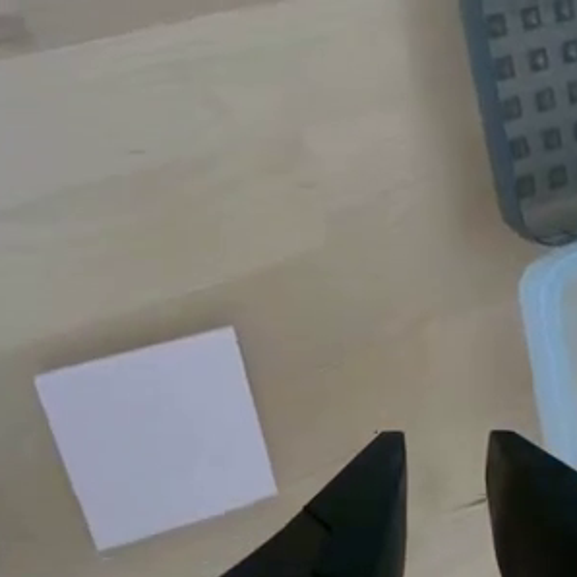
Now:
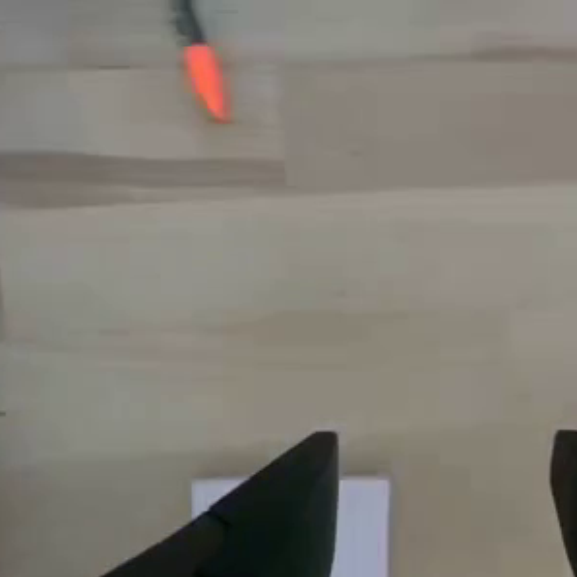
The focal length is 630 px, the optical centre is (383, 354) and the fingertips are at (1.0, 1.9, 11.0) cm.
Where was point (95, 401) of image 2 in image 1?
out of view
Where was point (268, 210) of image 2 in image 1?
[19, 73]
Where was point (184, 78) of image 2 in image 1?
out of view
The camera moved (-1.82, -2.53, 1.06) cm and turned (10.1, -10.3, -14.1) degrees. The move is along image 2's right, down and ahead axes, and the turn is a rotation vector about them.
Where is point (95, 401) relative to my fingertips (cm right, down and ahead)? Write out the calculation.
In image 1: out of view, so can't triangulate
Depth ≈ 24.6 cm
Right of the camera = (x - centre x) × depth / focal length = (95 - 383) × 24.6 / 630 = -11.2 cm
Down from the camera = (y - centre y) × depth / focal length = (401 - 354) × 24.6 / 630 = 1.8 cm
From the fingertips = (right, down, depth) - fingertips = (-11.2, 1.8, 24.6) - (1.0, 1.9, 11.0) = (-12.2, -0.1, 13.6) cm
Would the fingertips close on that exact spot? no
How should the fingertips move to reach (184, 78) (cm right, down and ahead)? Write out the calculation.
In image 1: out of view, so can't triangulate
Depth ≈ 23.1 cm
Right of the camera = (x - centre x) × depth / focal length = (184 - 383) × 23.1 / 630 = -7.3 cm
Down from the camera = (y - centre y) × depth / focal length = (78 - 354) × 23.1 / 630 = -10.1 cm
From the fingertips = (right, down, depth) - fingertips = (-7.3, -10.1, 23.1) - (1.0, 1.9, 11.0) = (-8.3, -12.0, 12.1) cm
Would the fingertips close on that exact spot? no
